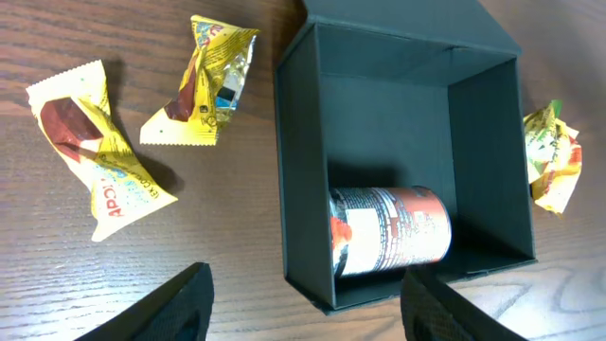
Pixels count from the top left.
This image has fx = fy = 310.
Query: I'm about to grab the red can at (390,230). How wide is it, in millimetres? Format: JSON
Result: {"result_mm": 58}
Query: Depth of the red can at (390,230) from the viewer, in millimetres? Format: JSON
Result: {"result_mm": 213}
